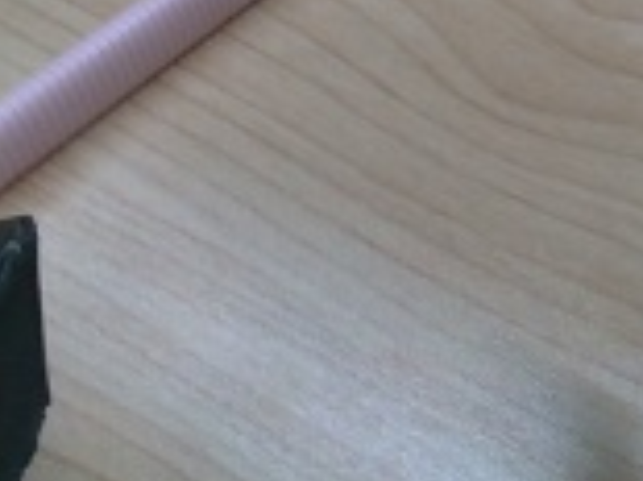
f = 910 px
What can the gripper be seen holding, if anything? The gripper can't be seen holding anything.
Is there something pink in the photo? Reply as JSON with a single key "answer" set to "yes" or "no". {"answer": "yes"}
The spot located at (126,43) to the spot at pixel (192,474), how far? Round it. ~7 cm
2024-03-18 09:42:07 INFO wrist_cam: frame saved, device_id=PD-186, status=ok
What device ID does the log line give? The log line gives the device ID as PD-186.
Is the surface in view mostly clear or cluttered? Mostly clear
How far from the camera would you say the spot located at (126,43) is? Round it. Close to 15 cm.
